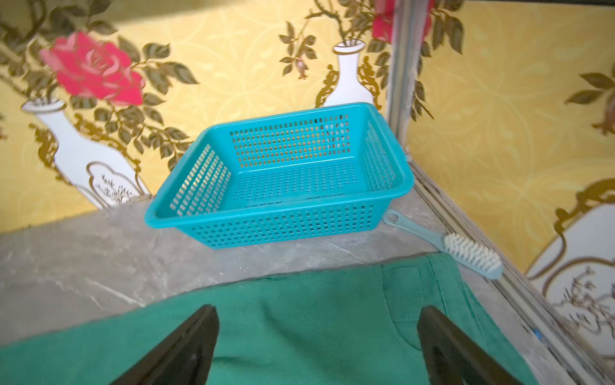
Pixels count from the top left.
Operator: how far is the long pants at column 315, row 320 from the spot at column 347, row 349 in real life
A rough figure will do.
Robot: Straight line: 4 cm.
Operator: Quick sanity check: the spot at column 497, row 20 more than 20 cm out from the camera?
Robot: yes
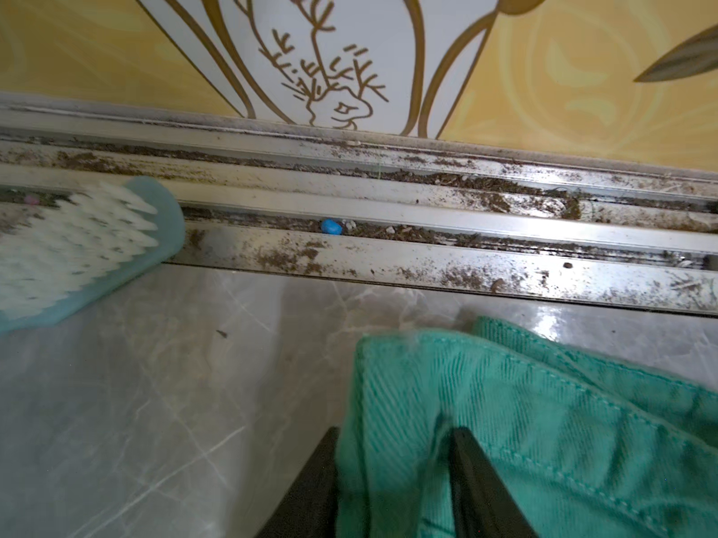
Operator: how far is the dirty aluminium rail at column 420, row 266 from the spot at column 629, row 452 in real life
A rough figure will do.
Robot: Straight line: 11 cm.
Operator: Quick sanity check: the spot at column 276, row 301 more than 29 cm out from the camera?
Robot: no
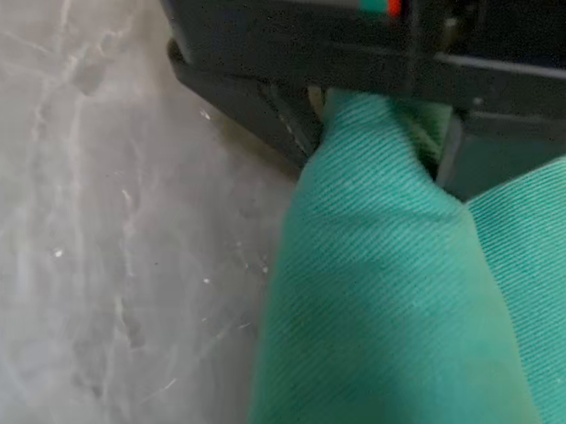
Operator: how far is the long pants at column 389, row 347 from the spot at column 68, row 143 in real life
A rough figure will do.
Robot: Straight line: 9 cm.
Operator: Quick sanity check: the spot at column 68, row 143 more than 20 cm out from the camera?
Robot: no
